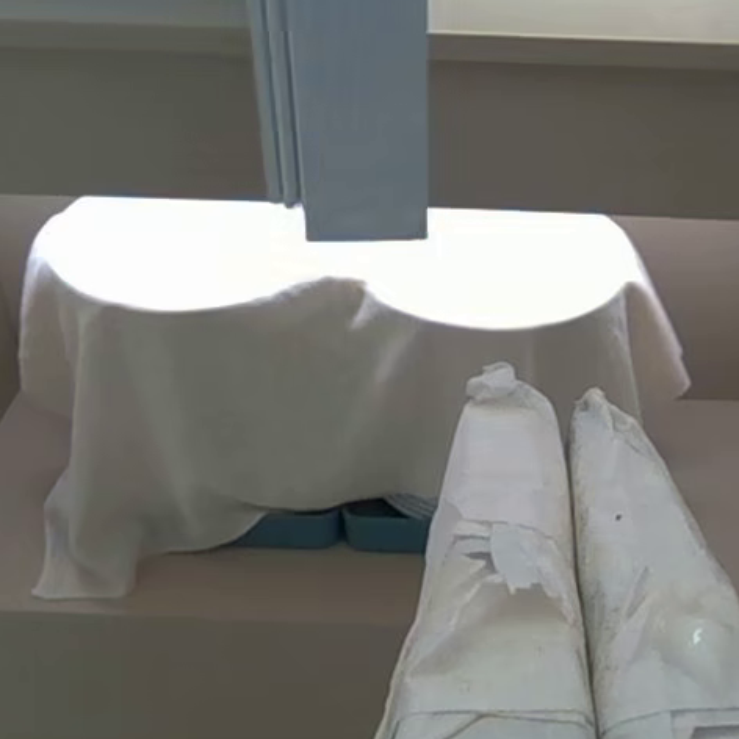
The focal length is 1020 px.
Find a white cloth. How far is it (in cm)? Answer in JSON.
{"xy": [251, 359], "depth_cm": 81.7}
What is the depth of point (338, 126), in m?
0.296
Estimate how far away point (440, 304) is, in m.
0.792
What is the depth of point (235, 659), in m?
0.916
